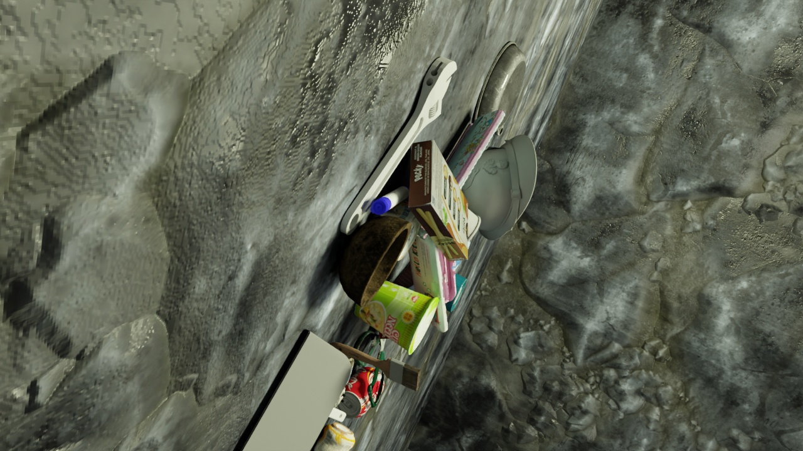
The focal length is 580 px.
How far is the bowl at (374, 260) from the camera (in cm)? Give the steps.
Opposite edges: (399, 217), (355, 303)
True size across the view ≈ 12.0 cm
Size in the image = √((399 − 355)² + (303 − 217)²) = 97 px
Distance = focal length × true size ÷ size in the image = 580 × 12.0 ÷ 97 = 71.8 cm
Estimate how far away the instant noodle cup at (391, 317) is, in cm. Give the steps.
Opposite edges: (355, 305), (418, 346)
True size across the view ≈ 11.7 cm
Size in the image = √((418 − 355)² + (346 − 305)²) = 75 px
Distance = focal length × true size ÷ size in the image = 580 × 11.7 ÷ 75 = 90.5 cm
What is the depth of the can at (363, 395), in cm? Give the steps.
Opposite edges: (373, 366), (349, 418)
True size across the view ≈ 10.5 cm
Size in the image = √((373 − 349)² + (418 − 366)²) = 57 px
Distance = focal length × true size ÷ size in the image = 580 × 10.5 ÷ 57 = 106.8 cm
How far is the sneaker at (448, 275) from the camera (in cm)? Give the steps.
Opposite edges: (408, 262), (462, 291)
True size across the view ≈ 12.1 cm
Size in the image = √((462 − 408)² + (291 − 262)²) = 61 px
Distance = focal length × true size ÷ size in the image = 580 × 12.1 ÷ 61 = 115.0 cm
